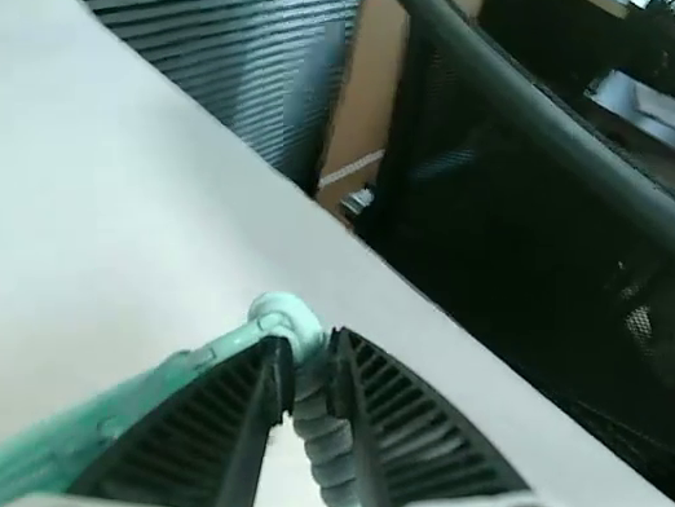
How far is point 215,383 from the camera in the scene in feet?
0.366

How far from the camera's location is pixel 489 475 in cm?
8.7

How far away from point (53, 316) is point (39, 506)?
1.001 ft

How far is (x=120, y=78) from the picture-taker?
0.504 meters

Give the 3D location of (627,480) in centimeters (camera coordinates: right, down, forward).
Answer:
(20.0, 15.7, 40.3)

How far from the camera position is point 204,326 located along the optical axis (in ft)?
1.229

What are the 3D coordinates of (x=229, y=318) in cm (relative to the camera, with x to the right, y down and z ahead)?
(-7.1, 4.3, 38.2)

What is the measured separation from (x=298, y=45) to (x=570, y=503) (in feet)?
3.162

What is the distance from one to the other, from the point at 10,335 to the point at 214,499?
30.6 cm

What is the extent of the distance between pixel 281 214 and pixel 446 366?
0.550ft

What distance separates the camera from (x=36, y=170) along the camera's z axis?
1.365ft

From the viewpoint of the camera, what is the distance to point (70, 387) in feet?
1.079

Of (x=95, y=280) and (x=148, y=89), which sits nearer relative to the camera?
(x=95, y=280)

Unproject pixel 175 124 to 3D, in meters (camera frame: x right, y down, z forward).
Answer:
(-0.134, -0.106, 0.483)

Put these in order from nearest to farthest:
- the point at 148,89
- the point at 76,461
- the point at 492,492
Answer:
the point at 492,492, the point at 76,461, the point at 148,89

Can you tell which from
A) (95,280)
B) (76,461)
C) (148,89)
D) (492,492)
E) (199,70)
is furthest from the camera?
(199,70)

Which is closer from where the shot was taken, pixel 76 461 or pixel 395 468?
pixel 395 468

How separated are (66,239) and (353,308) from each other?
198mm

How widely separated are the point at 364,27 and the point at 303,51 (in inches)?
6.33

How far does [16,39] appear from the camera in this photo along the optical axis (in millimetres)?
498

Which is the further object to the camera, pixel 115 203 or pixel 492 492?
pixel 115 203

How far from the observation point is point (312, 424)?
0.144 meters

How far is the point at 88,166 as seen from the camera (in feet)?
1.411
